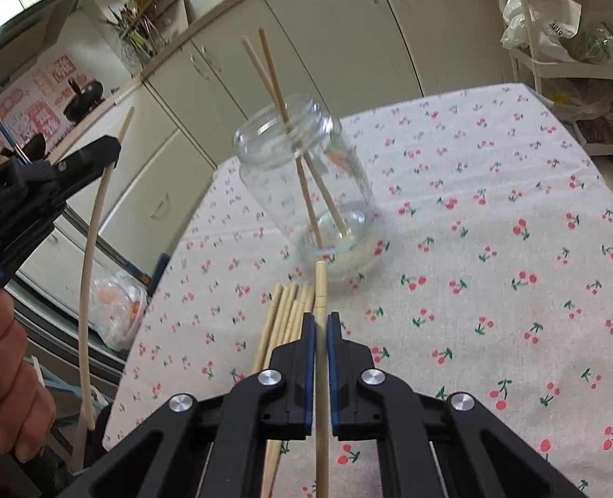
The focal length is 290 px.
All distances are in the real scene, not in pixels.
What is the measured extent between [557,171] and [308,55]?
0.951 m

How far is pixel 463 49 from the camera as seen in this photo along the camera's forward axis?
24.96 inches

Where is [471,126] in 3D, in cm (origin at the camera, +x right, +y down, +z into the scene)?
(17.7, -13.5, 25.1)

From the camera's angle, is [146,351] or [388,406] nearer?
[388,406]

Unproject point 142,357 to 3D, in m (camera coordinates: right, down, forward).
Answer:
(-0.194, 0.125, 0.276)

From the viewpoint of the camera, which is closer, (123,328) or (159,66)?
(123,328)

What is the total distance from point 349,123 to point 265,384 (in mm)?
372

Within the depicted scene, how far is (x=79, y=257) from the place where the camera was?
2.796 feet

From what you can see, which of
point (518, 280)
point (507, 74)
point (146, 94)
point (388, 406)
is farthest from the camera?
point (146, 94)

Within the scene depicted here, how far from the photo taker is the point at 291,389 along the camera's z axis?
77mm

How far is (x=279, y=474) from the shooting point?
14.2 centimetres

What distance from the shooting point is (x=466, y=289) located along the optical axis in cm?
16.5

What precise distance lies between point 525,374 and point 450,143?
0.231m

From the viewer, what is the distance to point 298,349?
0.095m

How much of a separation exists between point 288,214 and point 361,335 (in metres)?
0.102

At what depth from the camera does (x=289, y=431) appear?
6.7 cm

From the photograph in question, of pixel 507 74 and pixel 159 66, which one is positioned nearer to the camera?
pixel 507 74

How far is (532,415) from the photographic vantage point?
95 mm

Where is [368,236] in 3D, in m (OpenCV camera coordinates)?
(0.052, -0.011, 0.236)

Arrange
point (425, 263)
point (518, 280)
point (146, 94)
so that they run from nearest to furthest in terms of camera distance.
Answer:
point (518, 280), point (425, 263), point (146, 94)

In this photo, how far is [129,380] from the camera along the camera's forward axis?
0.262 metres

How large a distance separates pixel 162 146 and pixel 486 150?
1.373 metres

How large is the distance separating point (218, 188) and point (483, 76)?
90.3 cm
